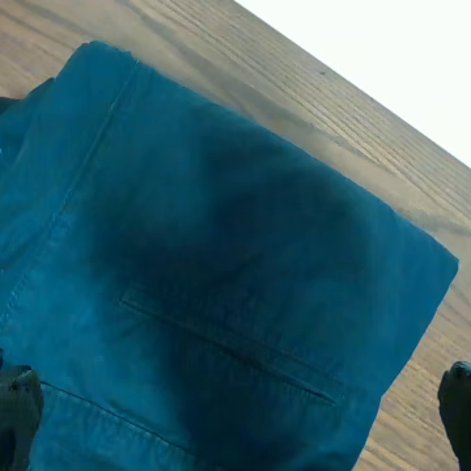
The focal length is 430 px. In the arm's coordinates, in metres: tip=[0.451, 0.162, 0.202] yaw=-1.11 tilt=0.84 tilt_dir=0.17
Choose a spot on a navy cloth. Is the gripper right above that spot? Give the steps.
Navy cloth: pixel (132, 250)
Spot straight below the gripper: (156, 383)
Gap right in the image ~ -0.019 m
Gap up in the image ~ 0.069 m
Image right, in the arm's axes = (cos(yaw), sin(yaw)) = (cos(-1.11), sin(-1.11)) = (0.445, -0.896)
Image up, in the arm's axes = (-sin(yaw), cos(yaw)) = (0.896, 0.445)
Move = gap right * image right + gap up * image up = -0.019 * (0.445, -0.896) + 0.069 * (0.896, 0.445) = (0.053, 0.048) m
New position = tip + move = (0.451, 0.162) + (0.053, 0.048) = (0.504, 0.210) m
Length of the move = sqrt(0.053**2 + 0.048**2) = 0.072 m
Lined up (within 0.02 m)? 0.072 >= 0.02, so no
